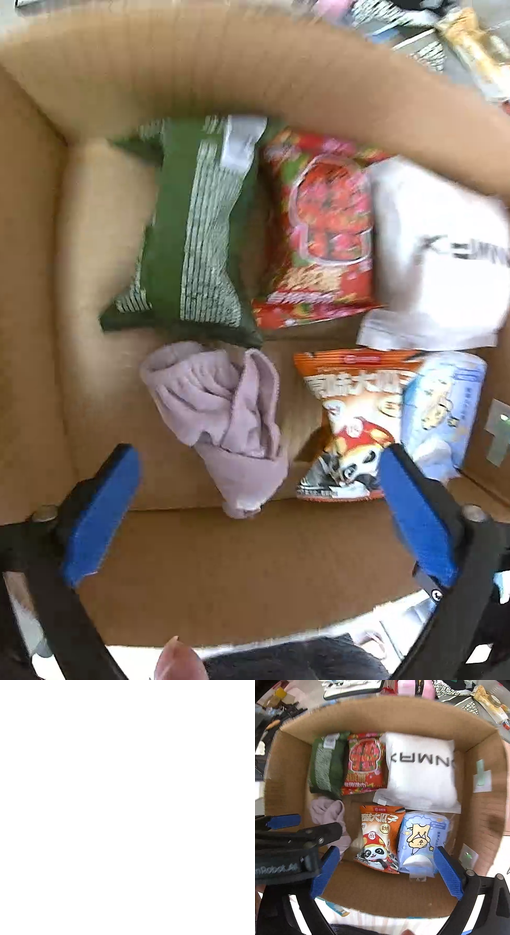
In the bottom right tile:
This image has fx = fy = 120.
**Question:** Which of these two is further from the camera: the point at (444, 802), the orange panda snack bag near (380, 839)? Tell me briefly.
**Answer:** That's the orange panda snack bag near (380, 839).

**Question:** i need the depth for the point at (395, 876)
Tell me briefly.
**Answer:** 18 centimetres from the camera.

**Question:** Would you say the point at (470, 733) sits under 7 centimetres away from the camera? Yes or no?
**Answer:** No.

**Question:** Which of the point at (390, 881) or the point at (452, 903) is the shorter distance from the camera? Tell me briefly.
**Answer:** The nearer one is the point at (452, 903).

**Question:** If I'm looking through this camera, how far away is the point at (402, 766)? Tell me briefly.
**Answer:** It's about 13 centimetres away.

**Question:** How much distance separates the camera from the point at (361, 774)? Tell me briefly.
**Answer:** The depth is 17 centimetres.

